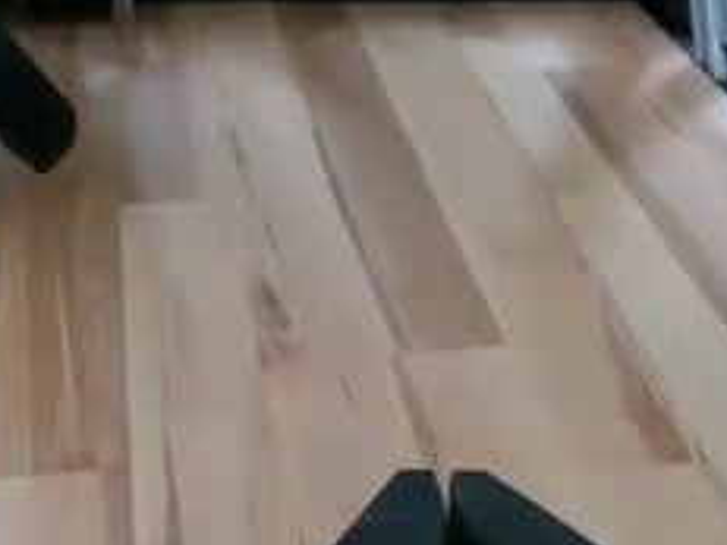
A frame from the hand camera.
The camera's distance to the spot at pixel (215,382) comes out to 0.341 m.
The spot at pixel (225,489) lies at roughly 0.304 m from the camera.
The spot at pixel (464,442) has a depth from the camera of 0.328 m.
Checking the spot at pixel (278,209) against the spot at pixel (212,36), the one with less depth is the spot at pixel (278,209).
